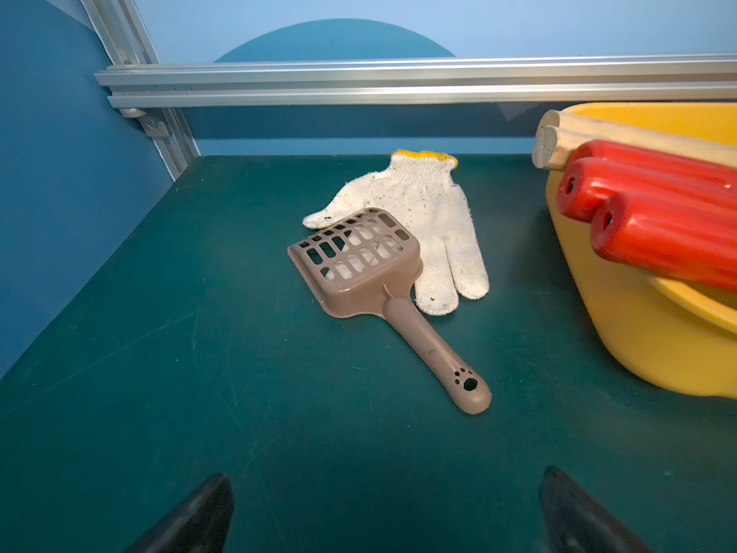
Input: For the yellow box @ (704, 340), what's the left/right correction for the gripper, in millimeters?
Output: 138 to the right
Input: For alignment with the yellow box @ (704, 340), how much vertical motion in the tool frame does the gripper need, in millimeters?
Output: 14 up
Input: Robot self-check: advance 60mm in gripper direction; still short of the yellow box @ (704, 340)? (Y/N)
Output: N
